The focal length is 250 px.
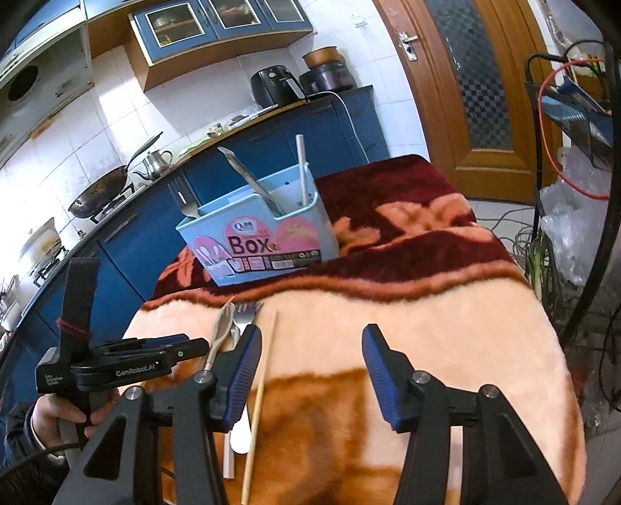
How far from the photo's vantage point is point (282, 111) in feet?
3.03

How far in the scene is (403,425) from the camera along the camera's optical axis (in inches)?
2.36

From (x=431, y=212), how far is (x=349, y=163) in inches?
43.04

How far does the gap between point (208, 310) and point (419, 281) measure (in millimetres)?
258

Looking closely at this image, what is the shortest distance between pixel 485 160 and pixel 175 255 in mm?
1547

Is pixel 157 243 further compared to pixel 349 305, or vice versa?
pixel 157 243

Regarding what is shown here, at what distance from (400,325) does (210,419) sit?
160 millimetres

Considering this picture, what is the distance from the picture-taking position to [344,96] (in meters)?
1.18

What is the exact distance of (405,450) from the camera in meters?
0.10

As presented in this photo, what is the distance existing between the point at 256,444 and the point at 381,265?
202 mm

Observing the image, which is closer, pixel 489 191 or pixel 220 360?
pixel 220 360

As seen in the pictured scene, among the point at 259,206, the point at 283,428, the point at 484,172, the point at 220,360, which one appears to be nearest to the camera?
the point at 220,360

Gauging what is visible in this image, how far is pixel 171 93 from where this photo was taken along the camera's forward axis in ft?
3.33

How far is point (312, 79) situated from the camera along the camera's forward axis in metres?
1.24

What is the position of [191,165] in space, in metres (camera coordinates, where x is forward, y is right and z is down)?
(0.768, -0.418, -0.314)

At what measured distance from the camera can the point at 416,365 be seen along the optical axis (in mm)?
149

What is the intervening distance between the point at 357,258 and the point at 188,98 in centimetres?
141.5

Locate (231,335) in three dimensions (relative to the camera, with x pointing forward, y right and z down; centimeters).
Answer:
(23.9, -8.3, 8.6)

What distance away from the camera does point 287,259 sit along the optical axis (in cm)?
29.7

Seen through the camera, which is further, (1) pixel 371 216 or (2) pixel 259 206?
(1) pixel 371 216

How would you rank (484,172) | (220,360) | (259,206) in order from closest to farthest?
(220,360), (259,206), (484,172)

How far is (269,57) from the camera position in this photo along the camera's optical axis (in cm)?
132.2

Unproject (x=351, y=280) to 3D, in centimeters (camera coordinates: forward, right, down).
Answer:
(24.7, 4.2, 2.8)
